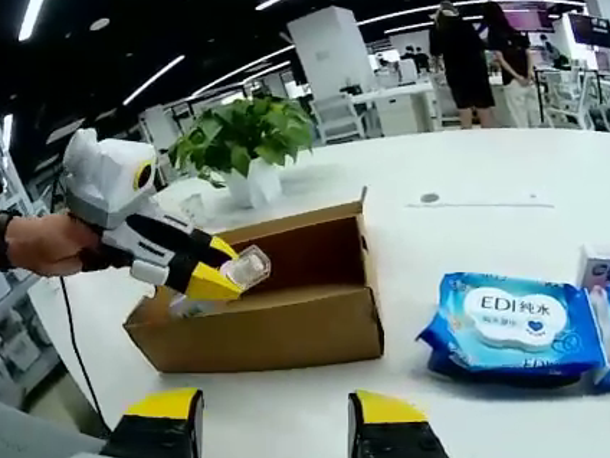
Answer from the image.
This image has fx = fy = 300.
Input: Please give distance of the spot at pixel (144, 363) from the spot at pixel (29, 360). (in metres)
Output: 2.245m
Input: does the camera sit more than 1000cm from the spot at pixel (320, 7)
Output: no
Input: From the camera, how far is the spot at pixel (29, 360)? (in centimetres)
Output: 141.2cm
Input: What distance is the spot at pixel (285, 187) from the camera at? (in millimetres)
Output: 895mm
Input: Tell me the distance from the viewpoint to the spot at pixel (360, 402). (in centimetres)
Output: 9.1cm
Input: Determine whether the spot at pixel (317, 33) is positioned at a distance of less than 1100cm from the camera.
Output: yes
